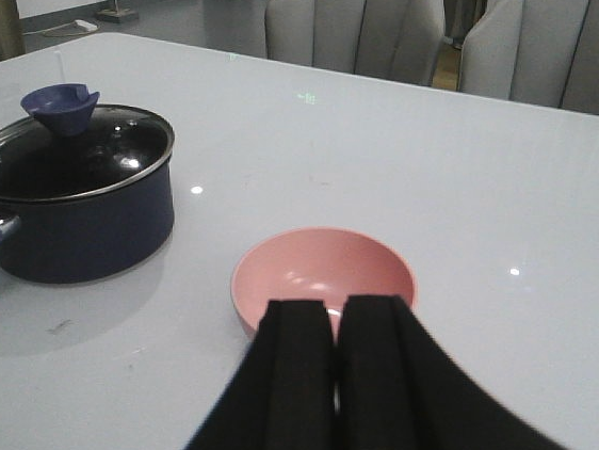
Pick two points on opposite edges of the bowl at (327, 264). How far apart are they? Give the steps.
Actual span ~ 13.3 cm
Opposite edges: (231, 283), (412, 279)
Apparent span = sqrt((412 - 231)**2 + (283 - 279)**2) = 181 px
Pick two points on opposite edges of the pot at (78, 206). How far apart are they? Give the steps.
Actual span ~ 12.6 cm
Opposite edges: (79, 134), (79, 280)
Apparent span = 280 - 134 = 146 px
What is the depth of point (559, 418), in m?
0.36
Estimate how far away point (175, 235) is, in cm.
51.7
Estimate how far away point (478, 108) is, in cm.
84.0
